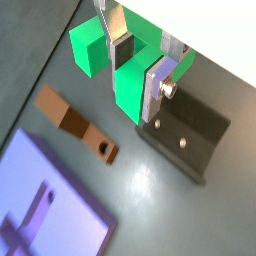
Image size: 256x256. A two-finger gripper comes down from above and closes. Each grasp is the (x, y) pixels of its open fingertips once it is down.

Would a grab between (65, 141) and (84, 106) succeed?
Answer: Yes

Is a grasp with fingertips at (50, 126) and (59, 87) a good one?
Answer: Yes

